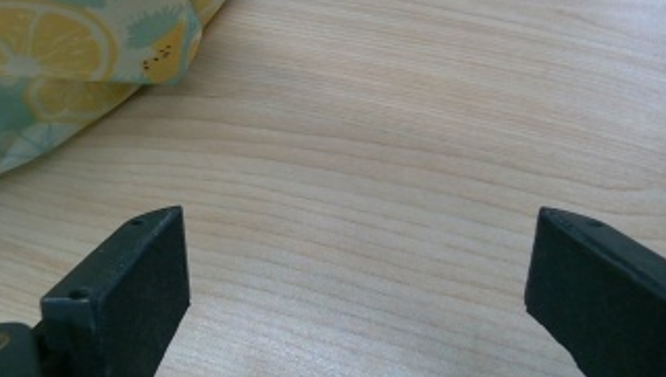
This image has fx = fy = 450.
Q: Estimate the true distance between the point at (427,325) and the point at (334,65). Measure in cm.
A: approximately 11.9 cm
Q: Is the point at (658,157) farther from the camera than the point at (423,46)?
A: no
Q: Which object lies further away from the lens, the point at (334,65) or the point at (427,325)?
A: the point at (334,65)
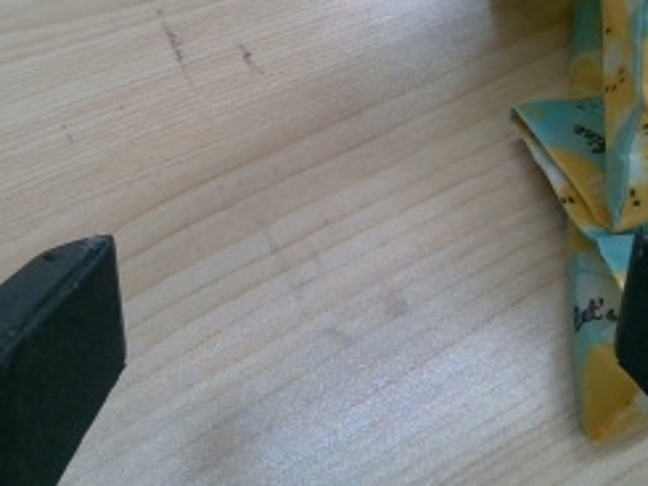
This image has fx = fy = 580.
Q: Estimate the true distance between the point at (601,445) and the point at (30,439). Measure in cm.
A: approximately 11.6 cm
Q: Is the point at (588,331) farther from the camera than the point at (583,112)?
A: no
Q: Which object lies further away from the lens, the point at (532,146) or the point at (601,445)?
A: the point at (532,146)
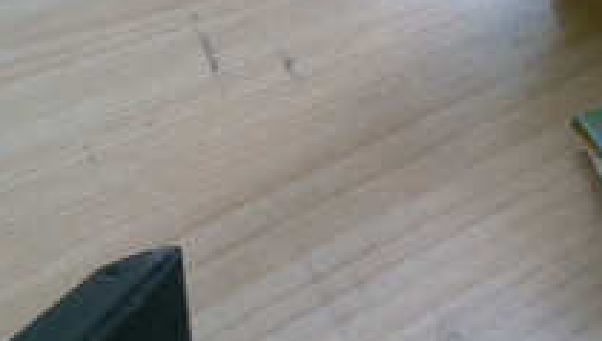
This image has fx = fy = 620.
Q: Estimate the true distance between the point at (156,267) and the point at (124,181). Measure in cm.
A: approximately 10.1 cm
Q: Is the point at (156,267) farther from the camera than the point at (187,216)?
A: no
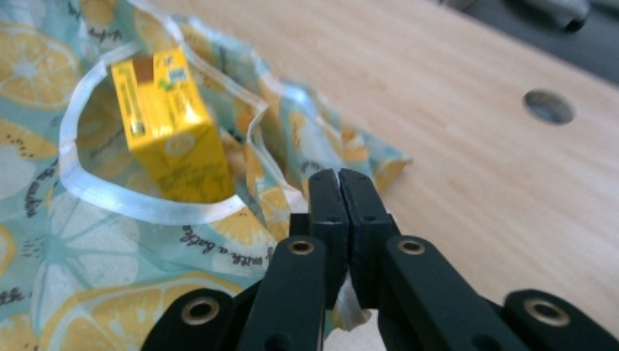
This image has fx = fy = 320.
Q: Estimate the true distance between the point at (520,129) and the point at (408,119). Measure in cm.
A: approximately 11.0 cm
Q: Is the point at (373,230) farther from the camera than the point at (408,119)?
A: no
